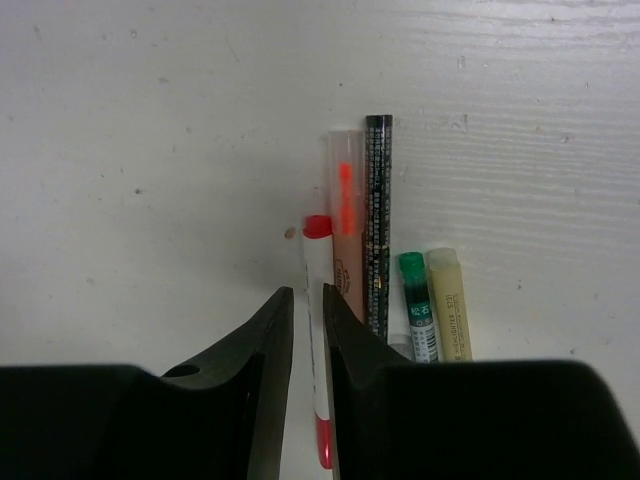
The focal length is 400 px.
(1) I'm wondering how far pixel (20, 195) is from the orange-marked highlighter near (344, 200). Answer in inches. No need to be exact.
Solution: 6
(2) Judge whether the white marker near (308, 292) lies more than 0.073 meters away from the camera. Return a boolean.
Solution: true
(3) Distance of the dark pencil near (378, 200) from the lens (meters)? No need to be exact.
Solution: 0.15
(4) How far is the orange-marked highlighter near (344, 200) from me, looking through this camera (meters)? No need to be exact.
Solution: 0.15
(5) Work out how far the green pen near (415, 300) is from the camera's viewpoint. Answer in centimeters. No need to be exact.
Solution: 16
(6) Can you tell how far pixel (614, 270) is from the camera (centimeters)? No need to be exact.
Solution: 15
